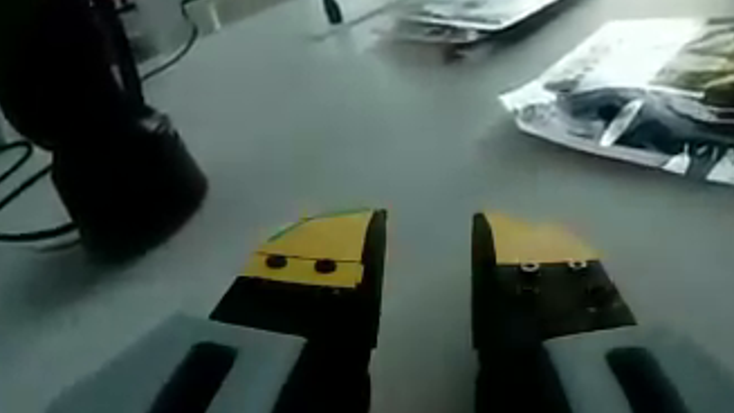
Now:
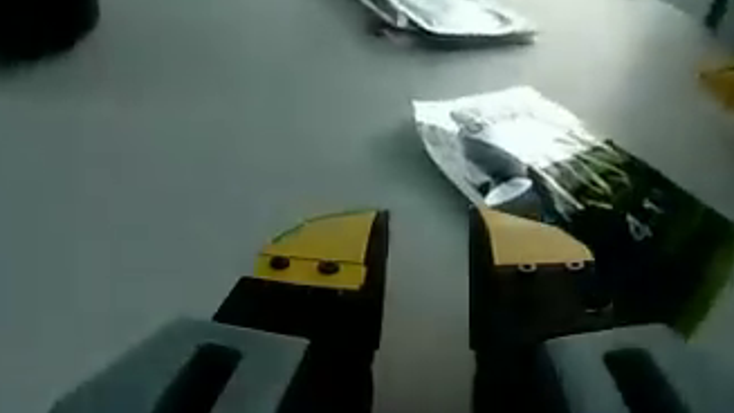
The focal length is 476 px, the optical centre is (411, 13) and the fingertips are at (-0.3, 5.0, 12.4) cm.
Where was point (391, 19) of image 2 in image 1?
[462, 39]
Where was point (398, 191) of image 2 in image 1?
[520, 175]
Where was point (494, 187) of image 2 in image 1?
[607, 125]
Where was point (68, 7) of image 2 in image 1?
[170, 182]
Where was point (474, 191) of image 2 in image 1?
[584, 140]
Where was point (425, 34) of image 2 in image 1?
[498, 34]
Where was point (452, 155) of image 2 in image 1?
[551, 122]
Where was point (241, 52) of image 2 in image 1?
[342, 142]
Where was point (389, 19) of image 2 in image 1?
[460, 40]
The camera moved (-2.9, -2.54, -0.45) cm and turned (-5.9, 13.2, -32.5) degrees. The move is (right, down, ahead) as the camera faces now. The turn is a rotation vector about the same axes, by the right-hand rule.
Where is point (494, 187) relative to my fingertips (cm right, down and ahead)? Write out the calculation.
Same point in image 1: (607, 125)
Lens distortion: large, but it has little effect on this depth
Without the rotation = (607, 125) rotated by (5.9, -13.2, 32.5) degrees = (421, 124)
Disparity in x = 421 - 494 = -73 px
Pixels from centre = 421 - 411 = 10 px
Depth = (focal length * move right - pixels from centre * move ahead) / disparity = (476 * (-2.9) - 10 * (-0.45)) / (-73) = (-1380.4 - (-4.5)) / (-73) = -1375.9 / (-73) = 18.8 cm
Right of the camera ~ 3.5 cm
Down from the camera ~ 7.4 cm
Offset = (right, down, depth) - fingertips = (3.5, 7.4, 18.8) - (-0.3, 5.0, 12.4) = (3.8, 2.4, 6.4) cm
If I closed now, would that point be between the fingertips? no
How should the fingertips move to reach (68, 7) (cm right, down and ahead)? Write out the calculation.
Same point in image 1: (170, 182)
Lens distortion: too large to triangulate
Estimated depth ~ 19.7 cm
Right of the camera ~ -17.5 cm
Down from the camera ~ -0.3 cm
Offset = (right, down, depth) - fingertips = (-17.5, -0.3, 19.7) - (-0.3, 5.0, 12.4) = (-17.2, -5.3, 7.3) cm
If I closed now, would that point be between the fingertips? no
